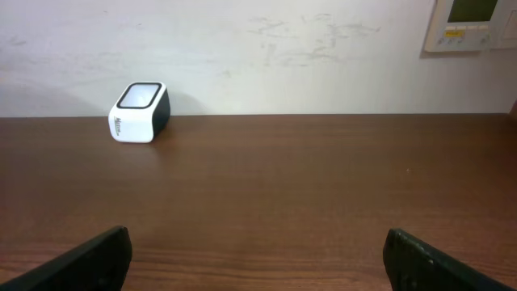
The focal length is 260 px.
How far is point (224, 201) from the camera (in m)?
0.37
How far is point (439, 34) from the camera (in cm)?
54.0
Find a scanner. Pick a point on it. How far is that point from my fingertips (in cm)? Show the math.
Where the fingertips would meet: pixel (255, 240), depth ≈ 9.5 cm
Scanner: pixel (139, 111), depth ≈ 49.8 cm
Ahead = object depth - fingertip depth = 49.8 - 9.5 = 40.3 cm
Right of the fingertips ≈ -22.2 cm
Down from the fingertips ≈ -9.7 cm
Distance = √(ahead² + right² + down²) = √(40.3² + (-22.2)² + (-9.7)²) = 47.0 cm
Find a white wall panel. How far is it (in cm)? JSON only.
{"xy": [472, 24], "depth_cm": 53.0}
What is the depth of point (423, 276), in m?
0.07
